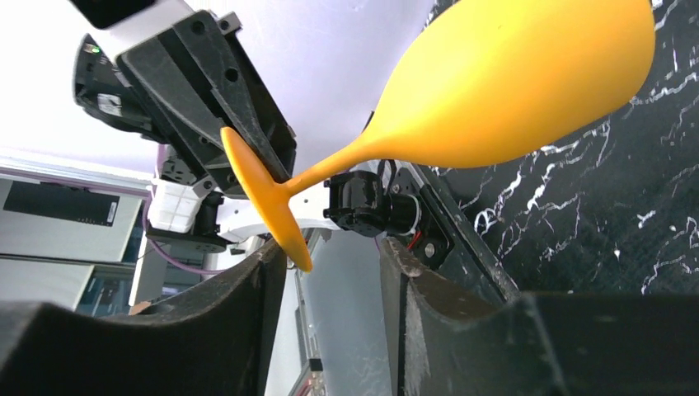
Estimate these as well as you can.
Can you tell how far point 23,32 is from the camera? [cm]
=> About 54.7 centimetres
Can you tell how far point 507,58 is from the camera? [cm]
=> About 13.2 centimetres
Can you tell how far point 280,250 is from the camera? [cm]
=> About 13.7 centimetres
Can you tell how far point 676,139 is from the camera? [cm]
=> About 27.2 centimetres
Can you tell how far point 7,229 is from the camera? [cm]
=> About 273.6 centimetres
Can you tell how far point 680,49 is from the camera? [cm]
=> About 28.1 centimetres
